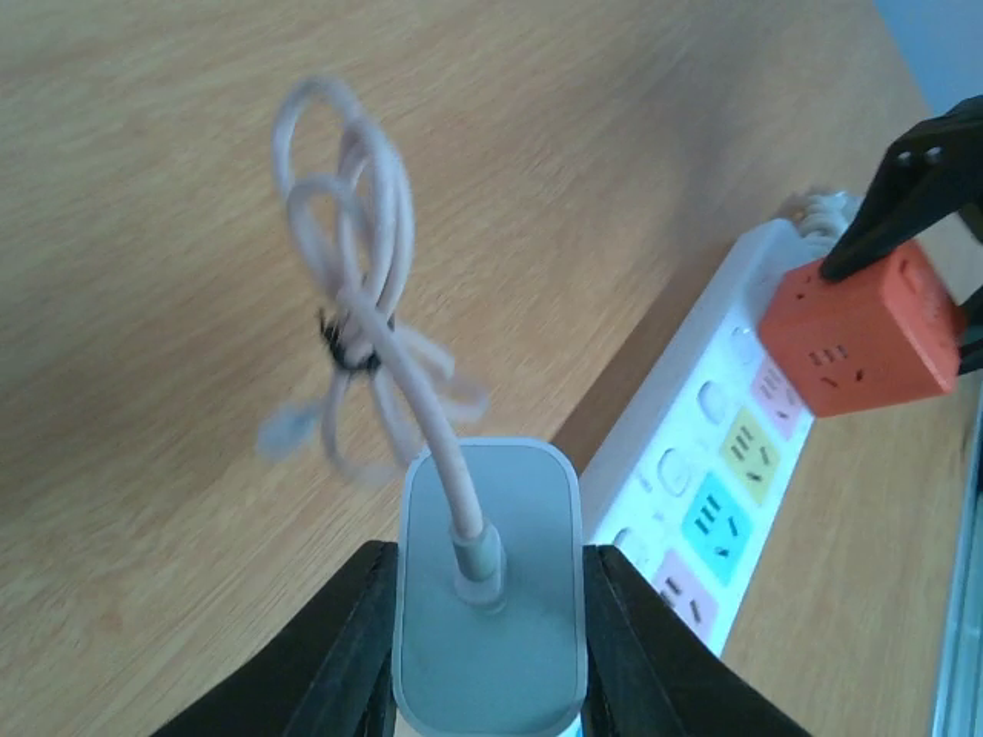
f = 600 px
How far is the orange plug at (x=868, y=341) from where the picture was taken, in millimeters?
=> 256 millimeters.
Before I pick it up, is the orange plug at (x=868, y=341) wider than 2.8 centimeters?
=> Yes.
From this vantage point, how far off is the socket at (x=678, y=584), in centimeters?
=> 22.1 centimeters.
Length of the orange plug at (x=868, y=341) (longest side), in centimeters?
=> 8.7 centimeters.
